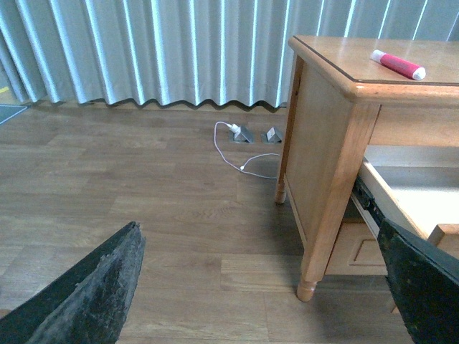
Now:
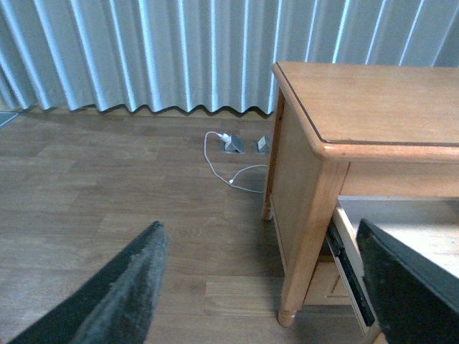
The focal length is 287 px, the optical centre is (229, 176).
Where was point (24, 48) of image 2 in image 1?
[36, 40]
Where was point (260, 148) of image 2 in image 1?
[270, 139]
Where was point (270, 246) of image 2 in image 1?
[284, 227]
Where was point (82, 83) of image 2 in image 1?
[91, 76]
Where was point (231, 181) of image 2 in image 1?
[242, 168]
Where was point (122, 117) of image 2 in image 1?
[131, 111]
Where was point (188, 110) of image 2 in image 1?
[196, 103]
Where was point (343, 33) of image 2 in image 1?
[351, 27]
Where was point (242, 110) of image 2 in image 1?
[249, 104]
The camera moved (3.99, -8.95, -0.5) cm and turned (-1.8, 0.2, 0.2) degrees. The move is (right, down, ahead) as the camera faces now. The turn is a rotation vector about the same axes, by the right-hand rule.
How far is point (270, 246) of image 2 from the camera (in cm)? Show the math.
Match in image 1: (284, 227)
Lens distortion: small
Corrected for the turn = (284, 227) rotated by (1.8, -0.2, -0.2) degrees = (283, 218)
Parallax in y = 218 - 246 = -28 px
Pixels from centre = 218 - 176 = 42 px
Depth = (focal length × move down - pixels from centre × move ahead) / parallax = (287 × (-8.95) - 42 × (-0.5)) / (-28) = (-2568.65 - (-21)) / (-28) = -2547.65 / (-28) = 91.0 cm
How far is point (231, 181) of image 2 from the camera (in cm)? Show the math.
Match in image 1: (242, 168)
Lens distortion: small
Corrected for the turn = (242, 168) rotated by (1.8, -0.2, -0.2) degrees = (241, 159)
Parallax in y = 159 - 181 = -22 px
Pixels from centre = 159 - 176 = -17 px
Depth = (focal length × move down - pixels from centre × move ahead) / parallax = (287 × (-8.95) - (-17) × (-0.5)) / (-22) = (-2568.65 - 8.5) / (-22) = -2577.15 / (-22) = 117.1 cm
